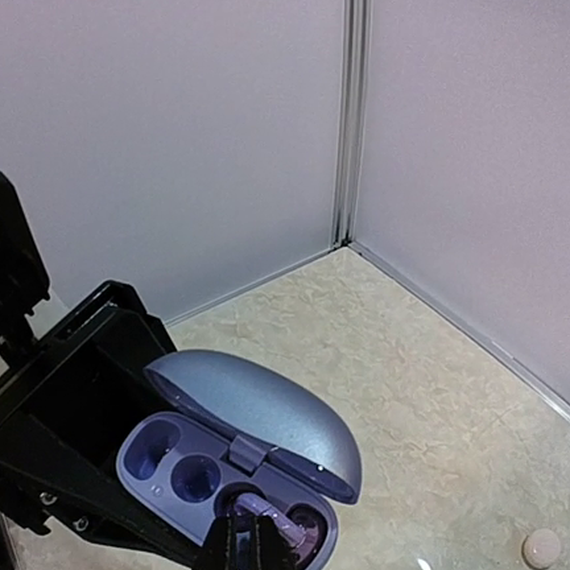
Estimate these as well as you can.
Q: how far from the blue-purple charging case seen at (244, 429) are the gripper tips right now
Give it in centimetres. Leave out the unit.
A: 2.6
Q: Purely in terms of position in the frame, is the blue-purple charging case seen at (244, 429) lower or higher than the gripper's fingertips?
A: higher
